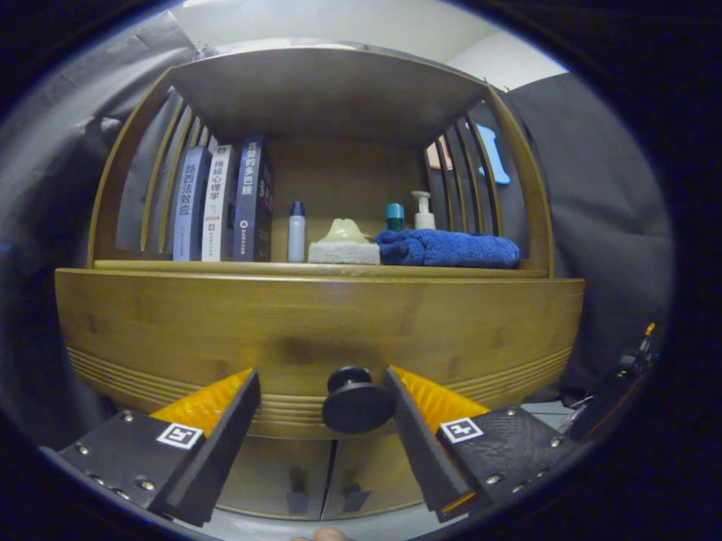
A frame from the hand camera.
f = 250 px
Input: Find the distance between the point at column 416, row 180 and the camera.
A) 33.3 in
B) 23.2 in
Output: B
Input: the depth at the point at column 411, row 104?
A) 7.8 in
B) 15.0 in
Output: B
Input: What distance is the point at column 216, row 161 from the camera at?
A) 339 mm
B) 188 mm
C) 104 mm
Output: A
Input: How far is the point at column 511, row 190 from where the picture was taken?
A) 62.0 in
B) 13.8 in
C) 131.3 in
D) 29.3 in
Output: D
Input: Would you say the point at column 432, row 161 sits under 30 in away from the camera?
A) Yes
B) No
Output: A
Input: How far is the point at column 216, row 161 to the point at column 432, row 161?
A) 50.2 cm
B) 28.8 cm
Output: A
